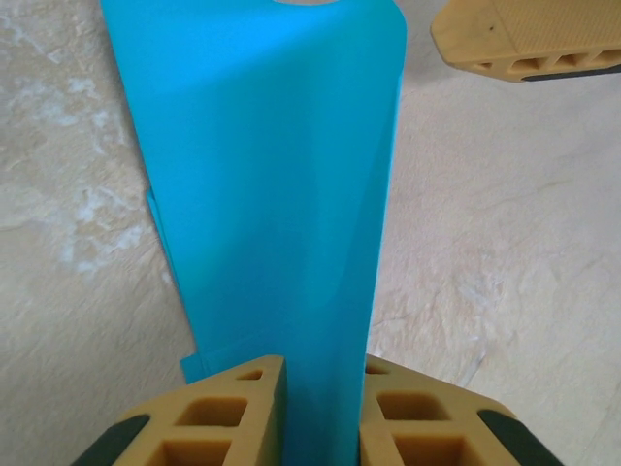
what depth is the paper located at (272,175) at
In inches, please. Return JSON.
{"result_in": 4}
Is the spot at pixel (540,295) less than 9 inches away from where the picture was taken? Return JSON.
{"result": true}
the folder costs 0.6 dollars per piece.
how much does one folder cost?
one folder costs 0.6 dollars.
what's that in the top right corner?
it's a tan, ribbed piece with cutouts along its edge, a lot like a gripper finger.
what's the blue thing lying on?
a beige, stone-look surface
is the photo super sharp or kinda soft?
it's a bit soft, without much crisp detail.
